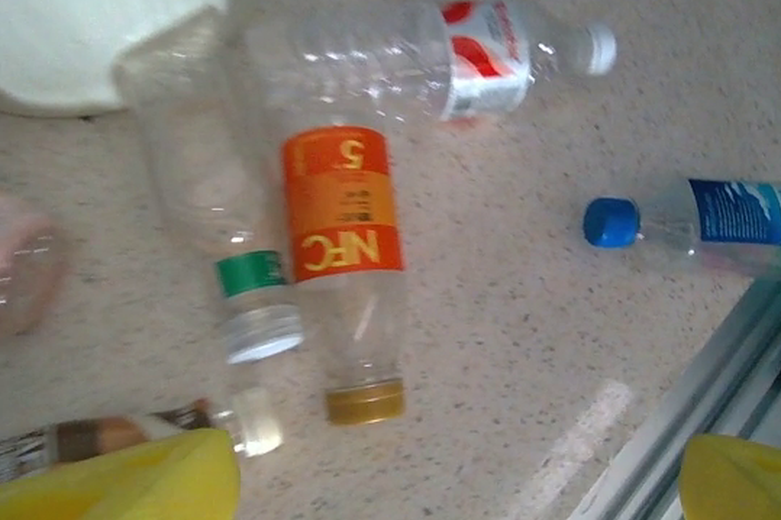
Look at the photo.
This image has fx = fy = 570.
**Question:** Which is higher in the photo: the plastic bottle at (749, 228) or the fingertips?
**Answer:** The plastic bottle at (749, 228)

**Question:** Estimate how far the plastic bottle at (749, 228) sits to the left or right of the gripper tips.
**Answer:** Right: 6.8 in

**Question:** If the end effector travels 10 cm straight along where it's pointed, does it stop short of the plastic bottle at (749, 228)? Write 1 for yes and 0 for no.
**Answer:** 1

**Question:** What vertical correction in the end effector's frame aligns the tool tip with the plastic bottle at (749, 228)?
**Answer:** Down: 2.5 in

